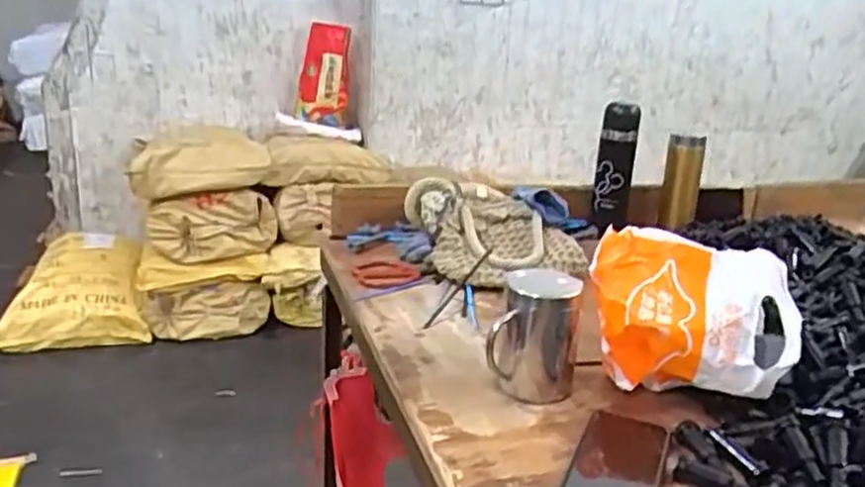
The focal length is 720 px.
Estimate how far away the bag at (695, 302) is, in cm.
74.3
